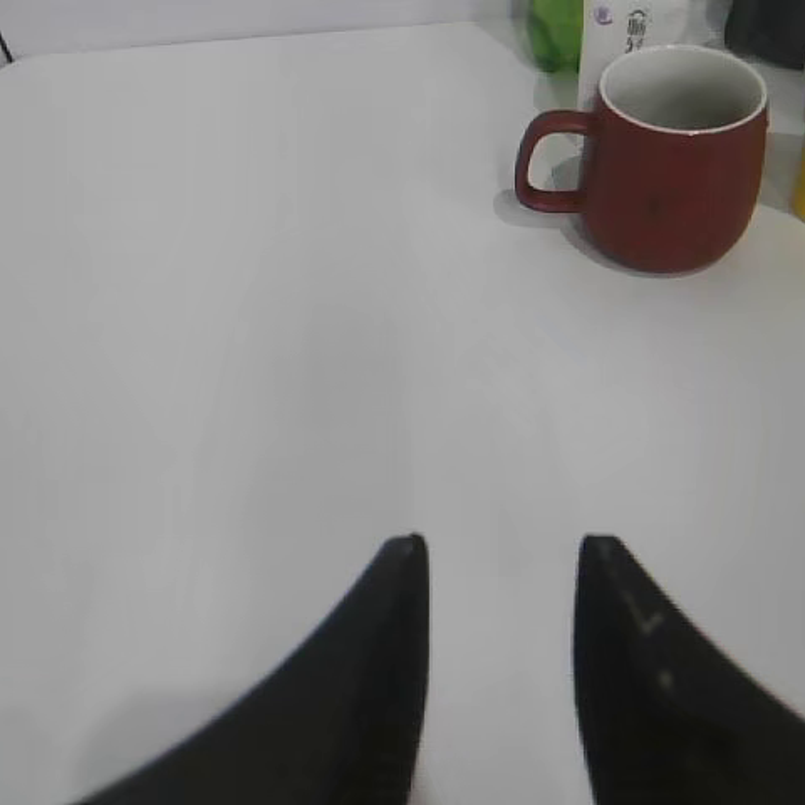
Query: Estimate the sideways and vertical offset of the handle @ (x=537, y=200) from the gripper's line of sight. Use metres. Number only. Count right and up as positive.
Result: (+0.025, +0.007)
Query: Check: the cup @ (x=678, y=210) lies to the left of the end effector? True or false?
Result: false
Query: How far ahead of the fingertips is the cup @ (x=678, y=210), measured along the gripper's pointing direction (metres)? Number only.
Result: 0.276
